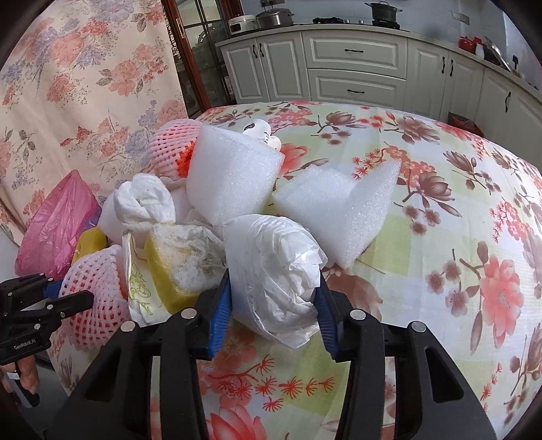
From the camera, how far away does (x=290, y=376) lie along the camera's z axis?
10.7 cm

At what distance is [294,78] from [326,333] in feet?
5.695

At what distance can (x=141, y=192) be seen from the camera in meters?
0.132

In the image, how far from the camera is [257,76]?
1.452 metres

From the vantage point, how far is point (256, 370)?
0.113 metres

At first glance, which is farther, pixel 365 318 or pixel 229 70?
pixel 229 70

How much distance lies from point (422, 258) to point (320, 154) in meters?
0.158

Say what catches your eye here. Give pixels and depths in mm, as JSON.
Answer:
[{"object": "crumpled white plastic bag", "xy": [281, 267], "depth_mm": 96}, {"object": "knotted tissue", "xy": [146, 200], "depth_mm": 133}, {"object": "flowered tablecloth", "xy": [440, 237], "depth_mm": 138}]

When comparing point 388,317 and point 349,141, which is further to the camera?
point 349,141

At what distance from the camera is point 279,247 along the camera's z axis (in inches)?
3.80

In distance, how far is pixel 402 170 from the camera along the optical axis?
0.632 ft

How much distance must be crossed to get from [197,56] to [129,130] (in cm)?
166.2

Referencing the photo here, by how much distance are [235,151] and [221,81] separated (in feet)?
7.231

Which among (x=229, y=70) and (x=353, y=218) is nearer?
(x=353, y=218)

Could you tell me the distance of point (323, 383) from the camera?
0.327ft

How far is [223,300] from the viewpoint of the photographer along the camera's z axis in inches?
3.65

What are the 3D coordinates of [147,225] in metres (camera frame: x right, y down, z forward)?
(-0.091, 0.001, 0.134)

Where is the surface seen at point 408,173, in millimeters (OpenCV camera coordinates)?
(148, -54, 188)
